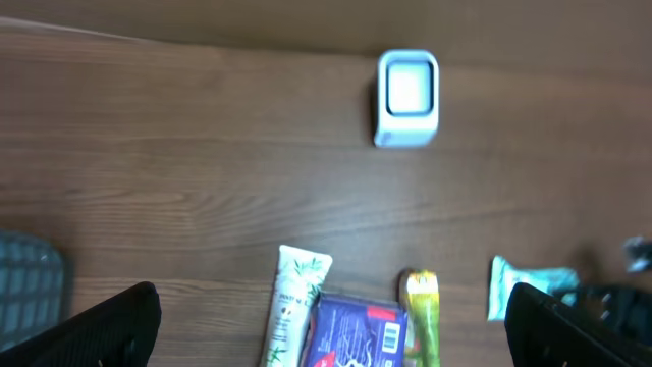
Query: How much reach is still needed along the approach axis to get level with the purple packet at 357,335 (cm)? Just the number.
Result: 21.3
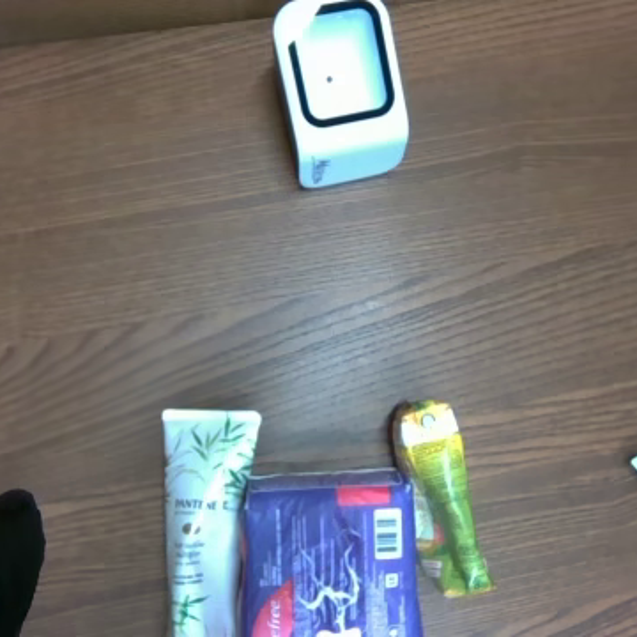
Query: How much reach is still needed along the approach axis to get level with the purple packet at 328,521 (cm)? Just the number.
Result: 22.0
